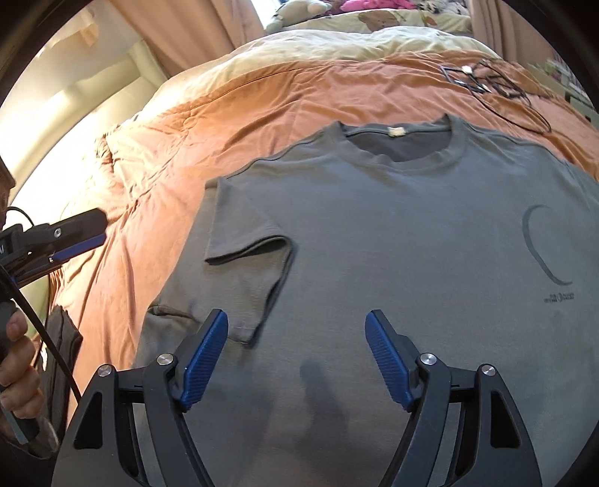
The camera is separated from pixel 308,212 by 21.4 cm.
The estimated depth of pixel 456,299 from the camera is 13.1 cm.
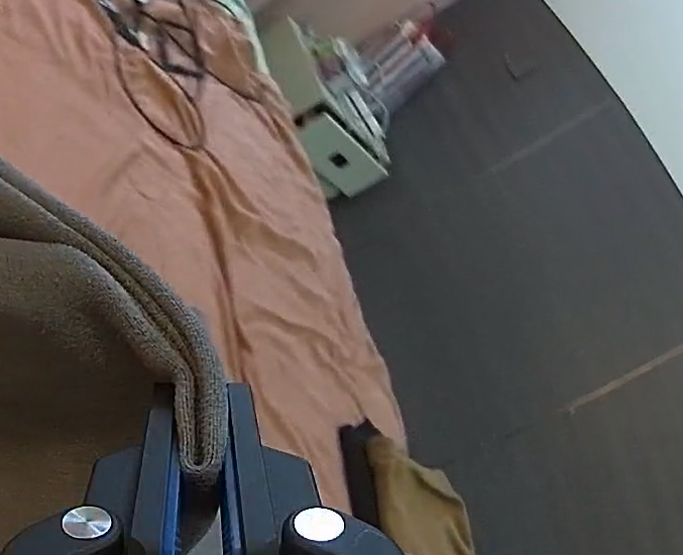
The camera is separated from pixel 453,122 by 186.1 cm.
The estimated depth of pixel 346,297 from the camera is 95.5 cm.
